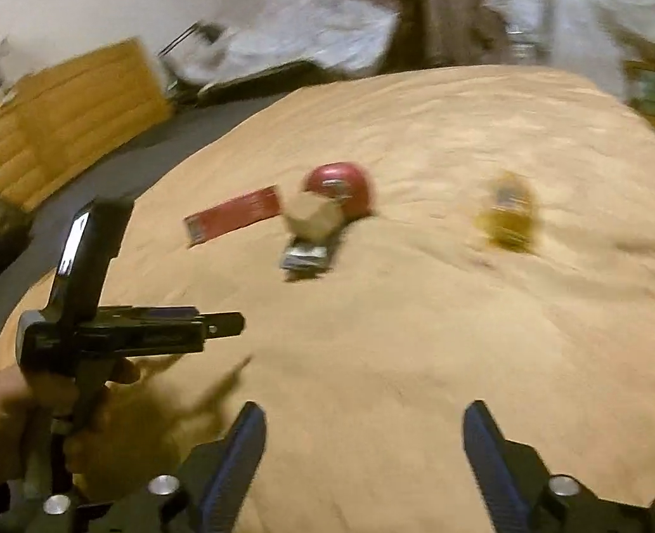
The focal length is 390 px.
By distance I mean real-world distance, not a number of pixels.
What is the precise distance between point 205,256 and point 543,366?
0.388m

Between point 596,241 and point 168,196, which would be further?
point 168,196

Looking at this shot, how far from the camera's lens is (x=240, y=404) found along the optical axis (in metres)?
0.269

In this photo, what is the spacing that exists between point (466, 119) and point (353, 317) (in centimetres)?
55.8

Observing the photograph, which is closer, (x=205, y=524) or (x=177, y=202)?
(x=205, y=524)

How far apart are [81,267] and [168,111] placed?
1993 mm

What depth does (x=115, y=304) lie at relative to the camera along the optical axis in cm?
44.4

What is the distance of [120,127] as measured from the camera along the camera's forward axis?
62.84 inches

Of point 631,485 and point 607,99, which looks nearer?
point 631,485

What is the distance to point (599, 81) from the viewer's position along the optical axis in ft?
4.324

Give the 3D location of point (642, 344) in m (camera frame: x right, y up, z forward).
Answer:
(0.220, -0.049, 0.203)

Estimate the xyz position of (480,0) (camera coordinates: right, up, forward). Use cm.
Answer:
(87.3, 165.8, 183.4)

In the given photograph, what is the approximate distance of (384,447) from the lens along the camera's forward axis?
214 mm

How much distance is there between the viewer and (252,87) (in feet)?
5.617

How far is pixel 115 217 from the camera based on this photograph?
0.685ft

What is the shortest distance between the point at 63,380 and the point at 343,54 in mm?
2084

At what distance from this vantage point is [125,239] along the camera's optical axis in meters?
0.619
